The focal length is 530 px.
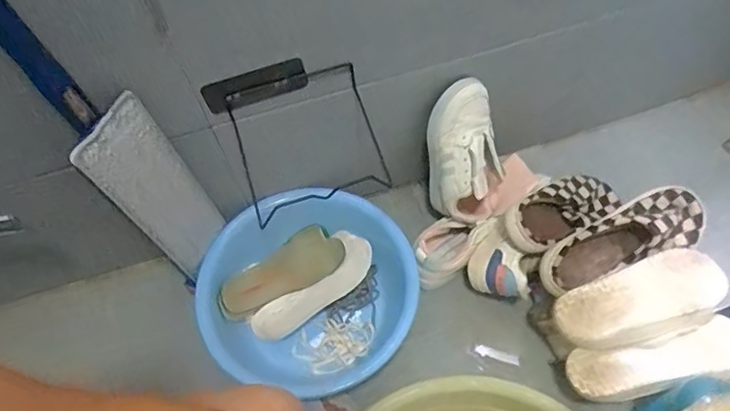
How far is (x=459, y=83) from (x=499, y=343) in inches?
16.33

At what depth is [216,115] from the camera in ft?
2.315

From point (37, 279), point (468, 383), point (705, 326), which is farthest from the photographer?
point (37, 279)

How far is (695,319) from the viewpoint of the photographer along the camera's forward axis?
0.710 meters

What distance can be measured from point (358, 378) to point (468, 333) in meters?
0.220

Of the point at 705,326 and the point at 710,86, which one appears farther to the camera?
the point at 710,86

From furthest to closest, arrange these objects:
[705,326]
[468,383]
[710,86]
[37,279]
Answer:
1. [710,86]
2. [37,279]
3. [705,326]
4. [468,383]

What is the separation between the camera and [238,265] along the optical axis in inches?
34.50

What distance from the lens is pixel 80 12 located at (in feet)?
2.148

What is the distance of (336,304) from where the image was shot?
87.3 cm

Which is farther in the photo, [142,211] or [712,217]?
[712,217]

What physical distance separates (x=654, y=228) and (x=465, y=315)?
311 mm

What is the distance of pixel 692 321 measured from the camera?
0.710 meters

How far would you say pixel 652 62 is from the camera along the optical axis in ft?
3.088

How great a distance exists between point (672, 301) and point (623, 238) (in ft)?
0.385

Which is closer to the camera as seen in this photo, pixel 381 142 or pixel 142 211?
pixel 142 211

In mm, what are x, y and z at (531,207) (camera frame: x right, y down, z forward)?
(261, 3, 837)

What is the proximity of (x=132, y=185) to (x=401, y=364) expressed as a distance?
0.503 m

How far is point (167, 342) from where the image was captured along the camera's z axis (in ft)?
2.996

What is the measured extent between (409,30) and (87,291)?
0.671m

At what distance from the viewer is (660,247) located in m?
0.776

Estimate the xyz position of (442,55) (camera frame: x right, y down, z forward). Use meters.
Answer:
(0.113, -0.218, 0.775)

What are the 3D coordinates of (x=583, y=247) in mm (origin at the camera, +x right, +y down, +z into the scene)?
(325, 62, 792)
